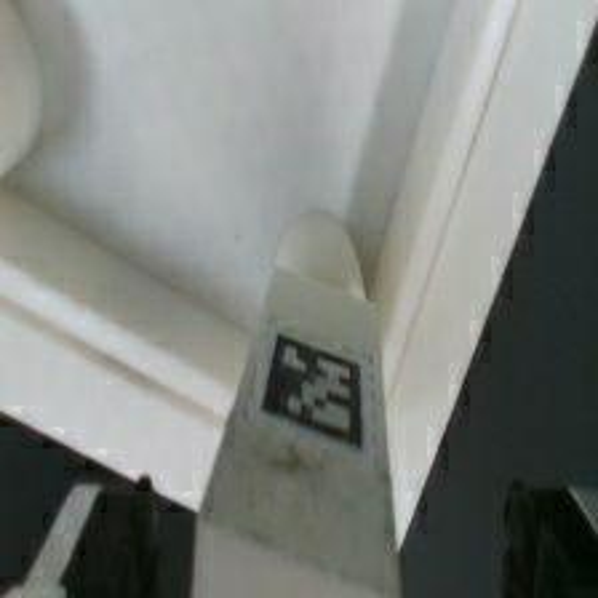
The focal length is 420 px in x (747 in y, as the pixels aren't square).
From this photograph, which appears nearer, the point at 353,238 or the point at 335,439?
the point at 335,439

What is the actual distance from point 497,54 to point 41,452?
0.595 ft

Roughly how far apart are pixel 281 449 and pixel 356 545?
1.7 cm

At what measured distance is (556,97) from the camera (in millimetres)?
118

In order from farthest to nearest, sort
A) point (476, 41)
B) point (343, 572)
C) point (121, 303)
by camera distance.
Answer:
1. point (121, 303)
2. point (476, 41)
3. point (343, 572)

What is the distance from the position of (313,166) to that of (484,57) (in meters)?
0.057

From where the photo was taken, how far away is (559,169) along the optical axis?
15.4cm

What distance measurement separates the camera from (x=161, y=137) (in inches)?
5.59

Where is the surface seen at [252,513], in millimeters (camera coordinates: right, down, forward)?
(-8, 19, 65)

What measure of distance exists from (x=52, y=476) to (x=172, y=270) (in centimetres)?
7.4

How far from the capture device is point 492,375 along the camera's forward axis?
0.569 feet

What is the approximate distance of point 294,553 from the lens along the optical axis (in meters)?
0.062

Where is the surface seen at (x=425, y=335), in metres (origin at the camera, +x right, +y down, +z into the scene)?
(0.039, 0.007, 0.134)

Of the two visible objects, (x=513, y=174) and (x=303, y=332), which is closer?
(x=303, y=332)

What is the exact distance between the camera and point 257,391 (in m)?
0.084

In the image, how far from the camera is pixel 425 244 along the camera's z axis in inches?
5.00

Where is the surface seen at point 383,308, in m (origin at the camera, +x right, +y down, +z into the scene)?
(0.027, 0.003, 0.142)

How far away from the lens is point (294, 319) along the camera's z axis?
0.341 ft

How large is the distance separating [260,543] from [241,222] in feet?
0.316

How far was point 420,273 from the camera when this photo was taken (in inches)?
5.09

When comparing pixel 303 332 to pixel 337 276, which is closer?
pixel 303 332

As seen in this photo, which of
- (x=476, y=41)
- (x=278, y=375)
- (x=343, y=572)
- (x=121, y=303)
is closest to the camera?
(x=343, y=572)

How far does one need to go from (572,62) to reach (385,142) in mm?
55
